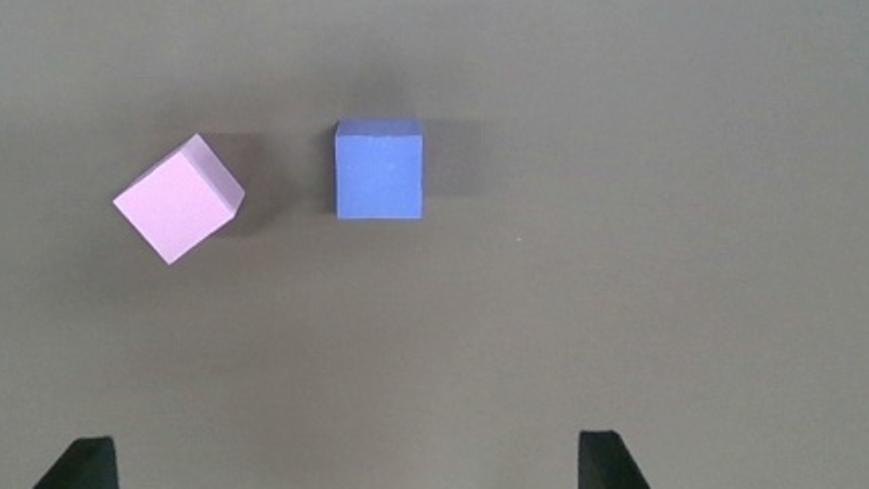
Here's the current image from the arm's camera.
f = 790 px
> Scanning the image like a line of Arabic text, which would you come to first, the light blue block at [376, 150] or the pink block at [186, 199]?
the light blue block
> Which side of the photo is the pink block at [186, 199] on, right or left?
left
